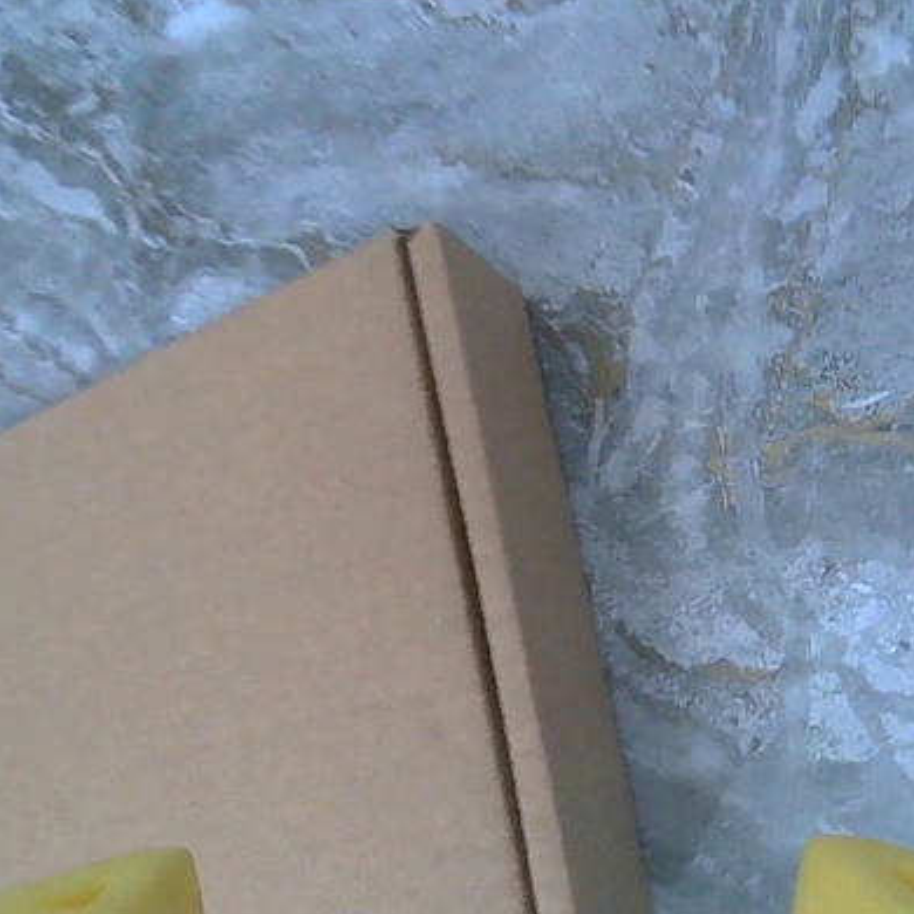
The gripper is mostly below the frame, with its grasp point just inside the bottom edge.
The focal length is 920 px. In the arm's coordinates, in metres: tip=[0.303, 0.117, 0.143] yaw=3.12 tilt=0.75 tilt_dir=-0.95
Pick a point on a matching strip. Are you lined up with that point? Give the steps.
Matching strip: pixel (533, 657)
Where the gripper would land if lowered straight down: (778, 761)
Error right in the picture ≈ -0.037 m
Error up in the picture ≈ 0.024 m
Picture right, in the arm's axes = (cos(yaw), sin(yaw)) = (cos(3.12), sin(3.12)) = (-1.000, 0.022)
Picture up, in the arm's axes = (-sin(yaw), cos(yaw)) = (-0.022, -1.000)
Move = error right × picture right + error up × picture up = -0.037 × (-1.000, 0.022) + 0.024 × (-0.022, -1.000) = (0.036, -0.025) m
New position = tip + move = (0.303, 0.117) + (0.036, -0.025) = (0.339, 0.092) m
Length of the move = √(0.036² + (-0.025)²) = 0.044 m
Lined up (within 0.02 m)? 0.044 ≥ 0.02, so no
